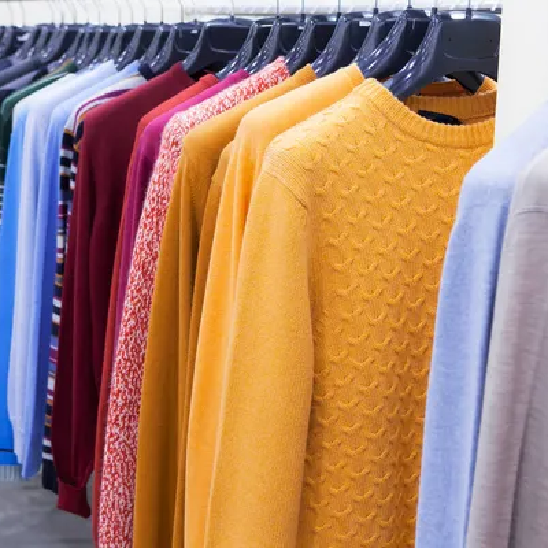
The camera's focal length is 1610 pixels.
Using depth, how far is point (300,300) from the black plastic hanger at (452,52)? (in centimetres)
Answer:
38
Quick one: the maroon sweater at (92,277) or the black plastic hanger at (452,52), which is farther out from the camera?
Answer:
maroon sweater
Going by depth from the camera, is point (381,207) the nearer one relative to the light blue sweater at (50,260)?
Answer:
Yep
